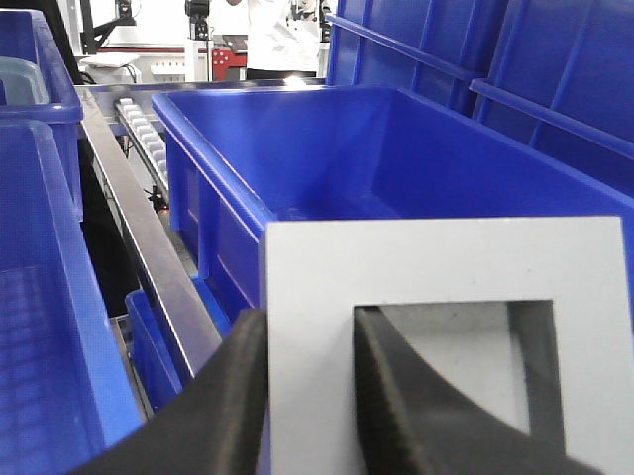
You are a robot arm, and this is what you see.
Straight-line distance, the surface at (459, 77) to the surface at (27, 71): twenty-five inches.
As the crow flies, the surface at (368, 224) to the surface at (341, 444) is two inches.
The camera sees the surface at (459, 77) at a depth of thirty-two inches.
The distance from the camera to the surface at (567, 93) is twenty-six inches.
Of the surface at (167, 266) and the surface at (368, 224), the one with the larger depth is the surface at (167, 266).
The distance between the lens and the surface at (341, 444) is four inches.
